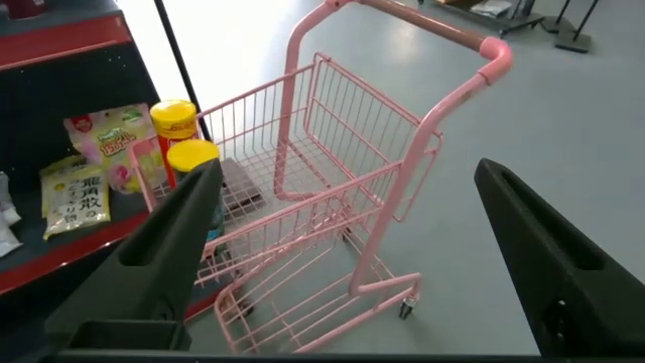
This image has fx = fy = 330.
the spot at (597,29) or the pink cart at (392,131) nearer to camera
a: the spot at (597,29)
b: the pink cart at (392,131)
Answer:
b
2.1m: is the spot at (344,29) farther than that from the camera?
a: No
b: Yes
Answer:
b
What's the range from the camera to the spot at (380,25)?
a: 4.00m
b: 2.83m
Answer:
b
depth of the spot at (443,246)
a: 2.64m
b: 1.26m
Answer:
b
